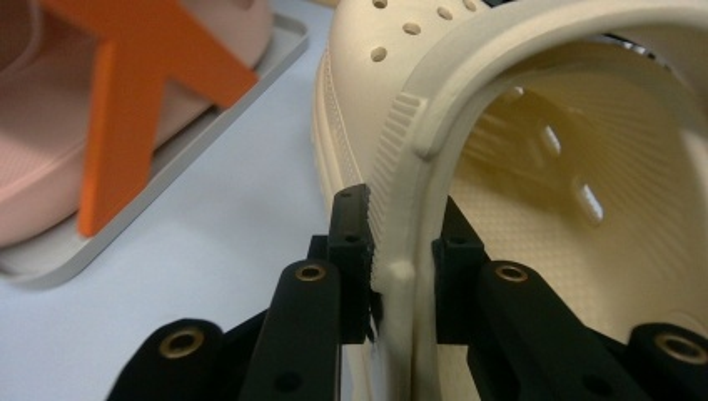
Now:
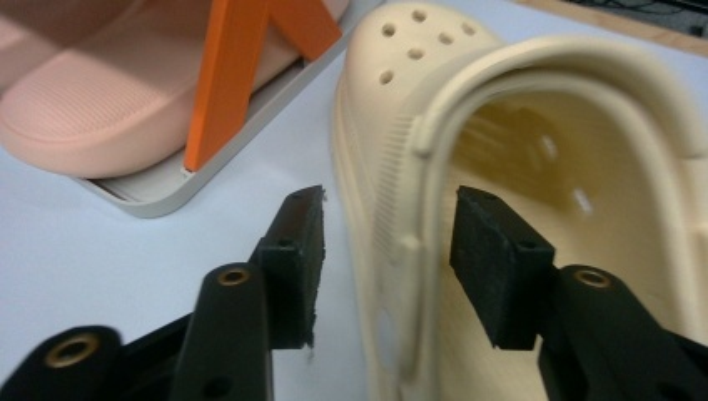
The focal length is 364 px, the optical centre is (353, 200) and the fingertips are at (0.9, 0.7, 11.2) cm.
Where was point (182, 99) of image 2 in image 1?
[74, 161]
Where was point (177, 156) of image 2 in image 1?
[69, 222]
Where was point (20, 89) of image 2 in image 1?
out of view
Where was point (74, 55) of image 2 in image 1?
out of view
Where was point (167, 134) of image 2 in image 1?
[56, 200]
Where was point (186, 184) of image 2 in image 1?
[81, 251]
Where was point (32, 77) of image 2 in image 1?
out of view
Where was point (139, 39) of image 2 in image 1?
[28, 93]
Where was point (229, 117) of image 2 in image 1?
[128, 175]
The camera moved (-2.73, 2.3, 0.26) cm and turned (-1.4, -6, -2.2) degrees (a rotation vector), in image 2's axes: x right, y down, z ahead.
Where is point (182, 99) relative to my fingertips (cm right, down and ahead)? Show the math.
In image 1: (74, 161)
Lens distortion: small
Without the rotation = (74, 161) rotated by (1.4, 6, 2.2) degrees = (131, 146)
Parallax in x = 131 - 182 = -51 px
Pixels from centre = 131 - 353 = -222 px
Depth = (focal length * move right - pixels from centre * move ahead) / parallax = (364 * (-2.73) - (-222) * 0.26) / (-51) = (-993.72 - (-57.72)) / (-51) = -936 / (-51) = 18.4 cm
Right of the camera = (x - centre x) * depth / focal length = (182 - 353) * 18.4 / 364 = -8.6 cm
Down from the camera = (y - centre y) * depth / focal length = (99 - 200) * 18.4 / 364 = -5.1 cm
Offset = (right, down, depth) - fingertips = (-8.6, -5.1, 18.4) - (0.9, 0.7, 11.2) = (-9.5, -5.8, 7.2) cm
Between the fingers? no
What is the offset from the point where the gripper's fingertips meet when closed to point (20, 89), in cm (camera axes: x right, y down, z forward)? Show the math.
In image 1: out of view, so can't triangulate
Estimated depth: about 17.6 cm
Right of the camera = (x - centre x) * depth / focal length = (20 - 353) * 17.6 / 364 = -16.1 cm
Down from the camera = (y - centre y) * depth / focal length = (89 - 200) * 17.6 / 364 = -5.4 cm
Offset = (right, down, depth) - fingertips = (-16.1, -5.4, 17.6) - (0.9, 0.7, 11.2) = (-17.0, -6.1, 6.4) cm
Between the fingers? no
